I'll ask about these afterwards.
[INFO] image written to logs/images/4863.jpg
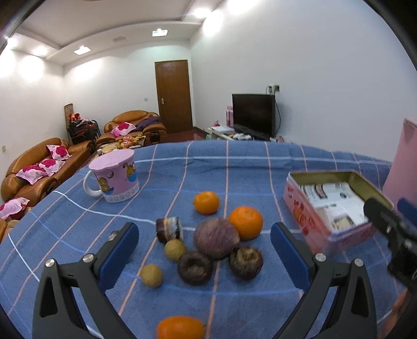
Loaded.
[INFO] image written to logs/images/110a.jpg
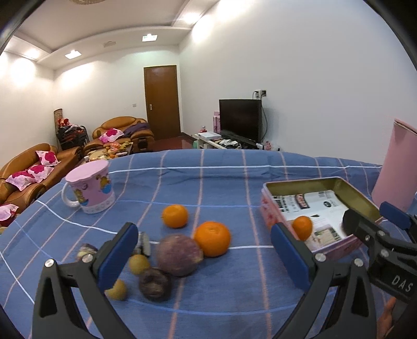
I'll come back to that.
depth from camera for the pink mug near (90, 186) Roughly 24.1 cm.
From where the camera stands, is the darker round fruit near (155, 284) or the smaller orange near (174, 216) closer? The darker round fruit, I think.
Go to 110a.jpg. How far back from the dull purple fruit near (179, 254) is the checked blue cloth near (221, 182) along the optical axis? 17.2 cm more distance.
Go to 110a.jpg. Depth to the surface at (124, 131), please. 314.0 cm or so.
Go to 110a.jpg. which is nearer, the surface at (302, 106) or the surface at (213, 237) The surface at (213, 237), by the look of it.
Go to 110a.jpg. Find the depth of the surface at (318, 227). Roughly 20.1 cm.
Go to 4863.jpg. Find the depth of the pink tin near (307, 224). The depth is 17.7 cm.
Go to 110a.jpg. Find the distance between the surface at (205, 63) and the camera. The camera is 235.5 cm from the surface at (205, 63).
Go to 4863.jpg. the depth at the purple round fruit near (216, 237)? About 15.5 cm.
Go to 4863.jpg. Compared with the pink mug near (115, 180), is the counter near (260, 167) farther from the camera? yes
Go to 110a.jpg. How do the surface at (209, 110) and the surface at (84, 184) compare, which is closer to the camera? The surface at (84, 184) is nearer the lens.
